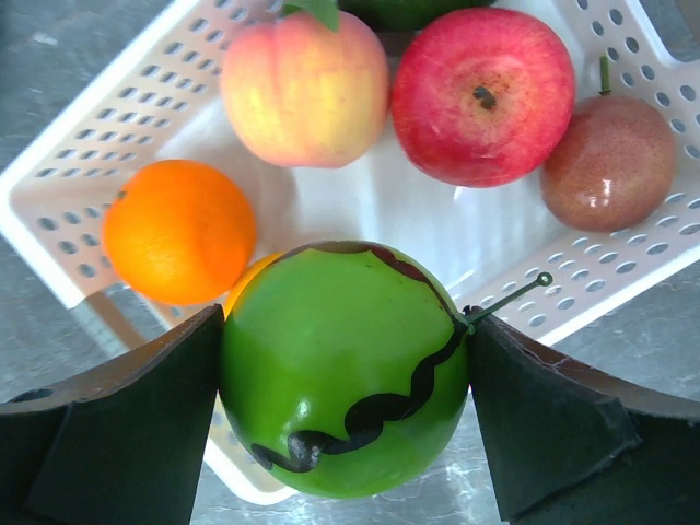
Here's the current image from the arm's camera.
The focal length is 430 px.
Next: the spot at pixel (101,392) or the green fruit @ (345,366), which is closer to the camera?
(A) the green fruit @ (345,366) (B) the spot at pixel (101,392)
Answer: (B) the spot at pixel (101,392)
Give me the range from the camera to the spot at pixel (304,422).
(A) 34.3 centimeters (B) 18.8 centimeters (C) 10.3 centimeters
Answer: (C) 10.3 centimeters
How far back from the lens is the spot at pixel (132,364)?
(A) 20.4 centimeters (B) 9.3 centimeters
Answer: (B) 9.3 centimeters
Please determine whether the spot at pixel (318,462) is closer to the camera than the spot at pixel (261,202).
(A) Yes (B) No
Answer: (A) Yes
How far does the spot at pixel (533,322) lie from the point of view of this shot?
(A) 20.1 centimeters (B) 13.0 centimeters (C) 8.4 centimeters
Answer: (A) 20.1 centimeters
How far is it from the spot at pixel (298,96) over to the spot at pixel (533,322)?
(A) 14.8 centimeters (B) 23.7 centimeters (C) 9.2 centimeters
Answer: (A) 14.8 centimeters
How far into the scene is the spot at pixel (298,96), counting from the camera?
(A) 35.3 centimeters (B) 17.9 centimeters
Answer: (B) 17.9 centimeters
